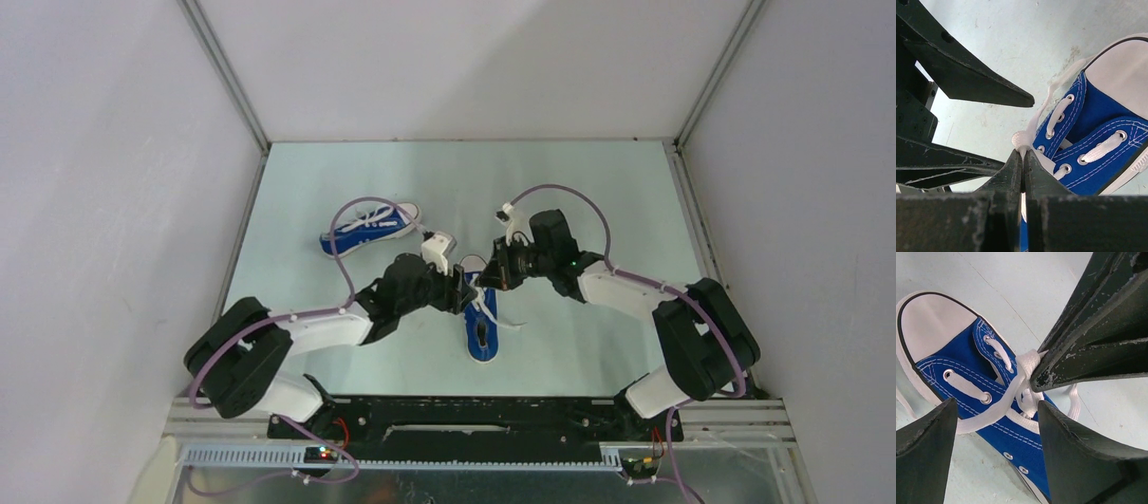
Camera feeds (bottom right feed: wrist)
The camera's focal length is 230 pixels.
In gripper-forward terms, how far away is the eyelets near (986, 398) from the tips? Something like 1.7 cm.
